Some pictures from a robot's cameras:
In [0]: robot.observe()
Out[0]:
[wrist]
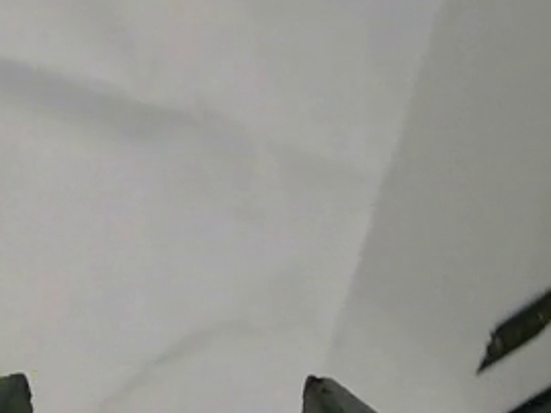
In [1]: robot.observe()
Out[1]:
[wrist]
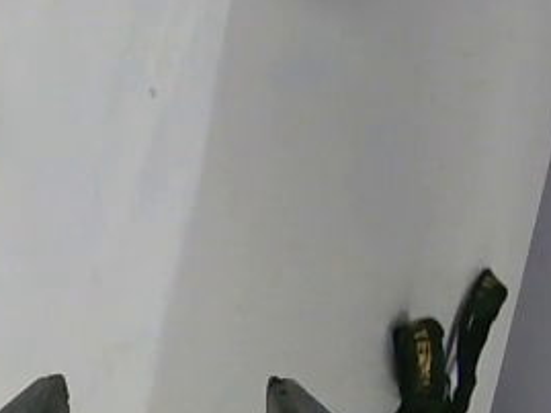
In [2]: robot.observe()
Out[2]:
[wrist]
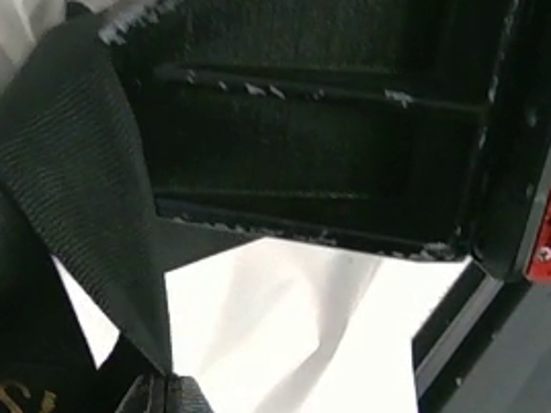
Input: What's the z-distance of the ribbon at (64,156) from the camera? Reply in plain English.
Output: In camera coordinates, the ribbon at (64,156) has a depth of 126 mm.
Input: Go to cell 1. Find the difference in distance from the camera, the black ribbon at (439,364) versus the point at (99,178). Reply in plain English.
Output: From the viewpoint, the black ribbon at (439,364) is farther than the point at (99,178) by approximately 303 mm.
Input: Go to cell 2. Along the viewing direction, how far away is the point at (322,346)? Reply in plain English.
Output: The point at (322,346) sits 209 mm from the camera.
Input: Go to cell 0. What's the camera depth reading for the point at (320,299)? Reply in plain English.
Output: The point at (320,299) lies at roughly 375 mm from the camera.
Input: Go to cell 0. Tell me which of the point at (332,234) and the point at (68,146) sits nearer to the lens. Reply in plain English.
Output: For the point at (332,234) versus the point at (68,146), closer to the camera is the point at (68,146).
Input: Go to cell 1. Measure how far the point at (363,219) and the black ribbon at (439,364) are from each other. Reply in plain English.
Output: The point at (363,219) and the black ribbon at (439,364) are 162 mm apart.
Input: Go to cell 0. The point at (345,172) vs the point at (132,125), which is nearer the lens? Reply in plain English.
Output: Between the point at (345,172) and the point at (132,125), the lens is nearest to the point at (132,125).
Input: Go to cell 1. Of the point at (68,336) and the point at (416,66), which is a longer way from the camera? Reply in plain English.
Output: Measured from the camera, the farther of the point at (68,336) and the point at (416,66) is the point at (416,66).
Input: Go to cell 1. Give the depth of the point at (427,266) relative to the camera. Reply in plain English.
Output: The camera sees the point at (427,266) at a depth of 585 mm.
